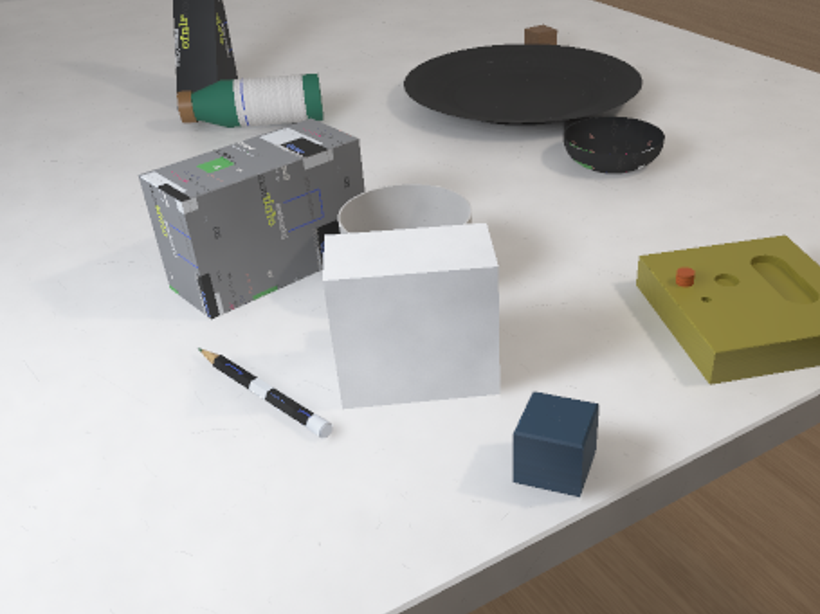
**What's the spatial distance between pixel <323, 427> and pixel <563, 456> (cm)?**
13.6

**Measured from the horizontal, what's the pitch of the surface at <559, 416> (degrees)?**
0

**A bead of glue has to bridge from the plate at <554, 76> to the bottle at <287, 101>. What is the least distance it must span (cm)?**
8.4

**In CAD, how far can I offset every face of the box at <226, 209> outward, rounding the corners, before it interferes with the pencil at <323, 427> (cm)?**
3.9

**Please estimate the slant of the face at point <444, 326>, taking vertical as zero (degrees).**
0

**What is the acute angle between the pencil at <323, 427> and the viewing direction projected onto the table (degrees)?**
42

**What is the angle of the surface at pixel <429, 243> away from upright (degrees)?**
90

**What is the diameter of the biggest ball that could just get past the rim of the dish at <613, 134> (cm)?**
8.6

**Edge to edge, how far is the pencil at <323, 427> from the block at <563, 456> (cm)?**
10.7

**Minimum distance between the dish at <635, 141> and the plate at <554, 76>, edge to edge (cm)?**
1.4

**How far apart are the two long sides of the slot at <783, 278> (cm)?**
2.4

